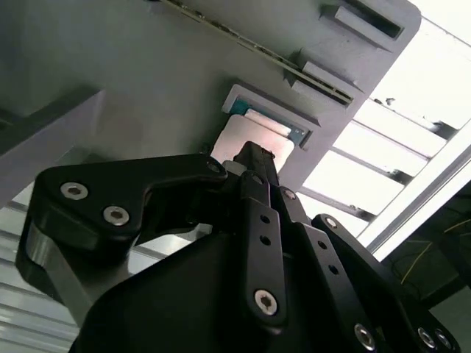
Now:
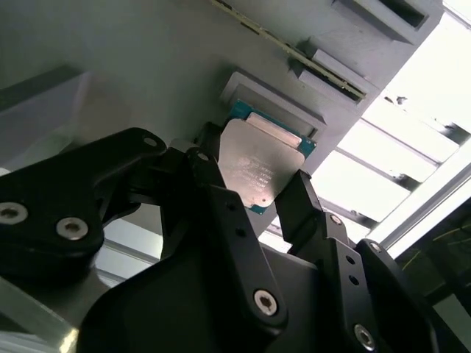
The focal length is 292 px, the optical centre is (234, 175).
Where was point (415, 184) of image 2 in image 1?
[408, 178]
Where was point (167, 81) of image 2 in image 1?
[174, 95]
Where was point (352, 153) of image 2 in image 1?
[347, 152]
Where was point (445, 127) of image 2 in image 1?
[433, 124]
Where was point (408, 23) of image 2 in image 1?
[386, 34]
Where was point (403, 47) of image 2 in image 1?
[386, 55]
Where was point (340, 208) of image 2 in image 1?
[339, 203]
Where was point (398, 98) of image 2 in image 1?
[387, 100]
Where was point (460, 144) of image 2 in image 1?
[447, 139]
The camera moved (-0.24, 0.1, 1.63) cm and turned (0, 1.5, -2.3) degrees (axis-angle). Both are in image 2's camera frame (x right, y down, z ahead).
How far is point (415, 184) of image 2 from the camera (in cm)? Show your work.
Same point in image 1: (408, 178)
Lens distortion: small
Corrected for the turn = (408, 178) rotated by (0, -1.5, 2.3) degrees = (398, 185)
Shift in x = 398 - 415 = -17 px
Pixels from centre = 398 - 234 = 164 px
Depth = (focal length · move right - pixels from centre · move ahead) / shift = (292 · (-0.24) - 164 · 1.63) / (-17) = (-70.08 - 267.32) / (-17) = -337.4 / (-17) = 19.8 cm
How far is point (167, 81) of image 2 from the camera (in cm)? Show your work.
Same point in image 1: (174, 95)
Lens distortion: small
Corrected for the turn = (174, 95) rotated by (0, -1.5, 2.3) degrees = (169, 92)
Shift in y = 92 - 81 = 11 px
Pixels from centre = 92 - 175 = -83 px
Depth = (focal length · move down - pixels from centre · move ahead) / shift = (292 · 0.1 - (-83) · 1.63) / 11 = (29.2 - (-135.29)) / 11 = 164.49 / 11 = 15.0 cm
